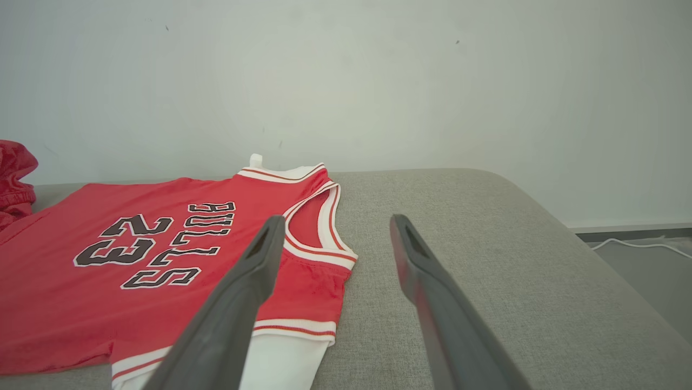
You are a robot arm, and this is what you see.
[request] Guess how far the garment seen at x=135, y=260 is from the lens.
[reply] 268 mm.
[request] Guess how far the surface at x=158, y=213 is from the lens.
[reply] 340 mm.
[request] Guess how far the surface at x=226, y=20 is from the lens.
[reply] 487 mm.
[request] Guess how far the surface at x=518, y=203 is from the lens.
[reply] 381 mm.
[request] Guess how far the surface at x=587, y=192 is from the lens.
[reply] 694 mm.
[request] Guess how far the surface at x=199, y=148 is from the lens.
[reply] 610 mm.
